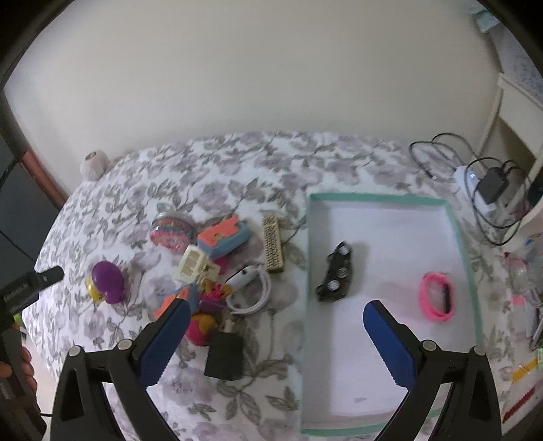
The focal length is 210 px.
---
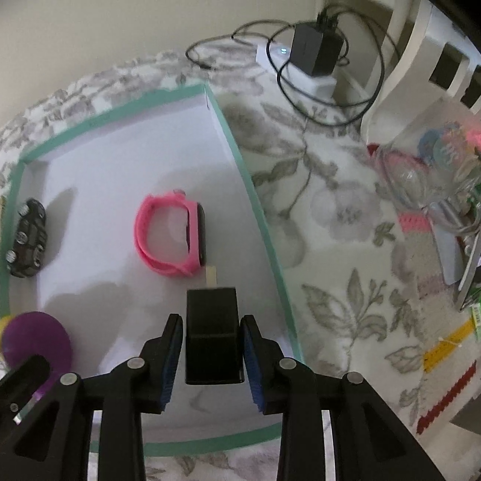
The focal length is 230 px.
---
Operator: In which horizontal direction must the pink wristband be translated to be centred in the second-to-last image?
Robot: left
